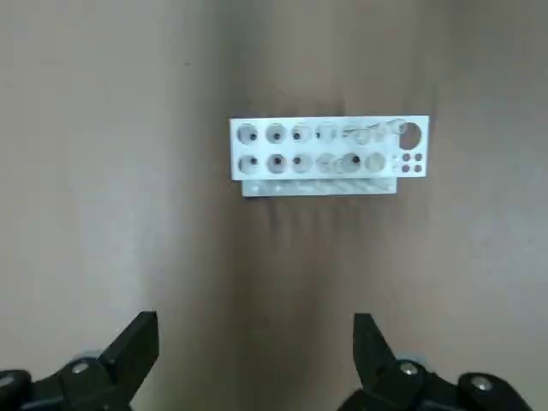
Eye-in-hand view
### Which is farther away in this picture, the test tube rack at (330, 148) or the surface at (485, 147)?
surface at (485, 147)

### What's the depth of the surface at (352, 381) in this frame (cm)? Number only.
52.9

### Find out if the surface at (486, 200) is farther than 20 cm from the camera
Yes.

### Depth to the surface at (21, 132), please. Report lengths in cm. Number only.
46.6

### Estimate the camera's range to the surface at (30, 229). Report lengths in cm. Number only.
49.1

